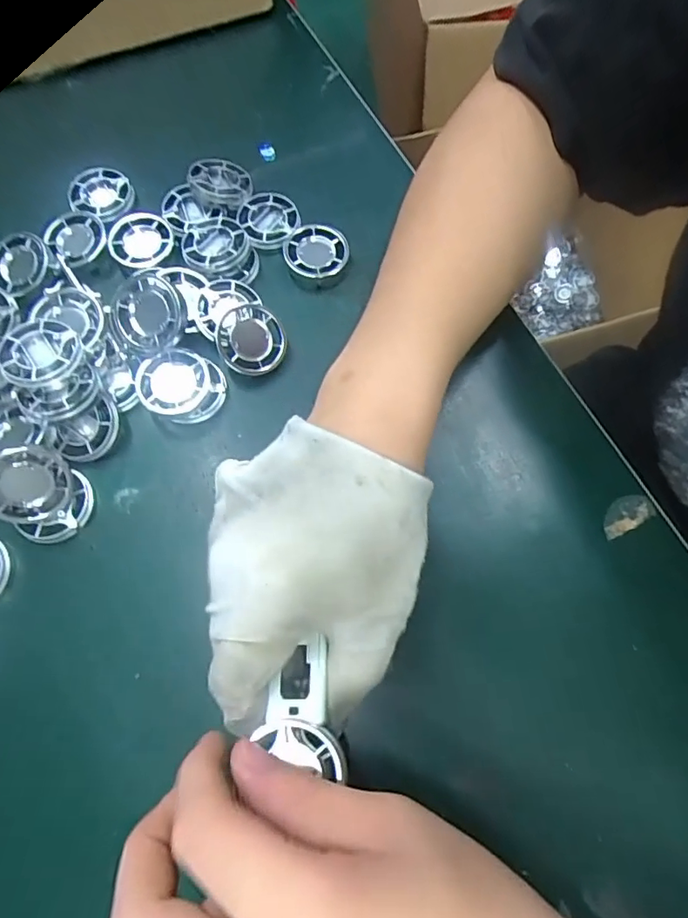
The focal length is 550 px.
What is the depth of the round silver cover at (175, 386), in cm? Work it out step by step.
Edge pixels: (134, 385), (227, 385)
True span ≈ 5.0 cm
Apparent span = 227 - 134 = 93 px
Depth = focal length * true span / apparent span = 550 * 5.0 / 93 = 29.6 cm
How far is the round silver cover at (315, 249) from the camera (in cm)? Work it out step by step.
Edge pixels: (282, 251), (349, 251)
True span ≈ 4.1 cm
Apparent span = 349 - 282 = 67 px
Depth = focal length * true span / apparent span = 550 * 4.1 / 67 = 33.7 cm
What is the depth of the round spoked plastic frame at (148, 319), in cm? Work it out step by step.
Edge pixels: (148, 271), (148, 357)
True span ≈ 4.5 cm
Apparent span = 357 - 271 = 86 px
Depth = focal length * true span / apparent span = 550 * 4.5 / 86 = 28.8 cm
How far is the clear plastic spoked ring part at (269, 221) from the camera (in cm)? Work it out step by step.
Edge pixels: (236, 220), (301, 220)
True span ≈ 4.0 cm
Apparent span = 301 - 236 = 65 px
Depth = focal length * true span / apparent span = 550 * 4.0 / 65 = 33.8 cm
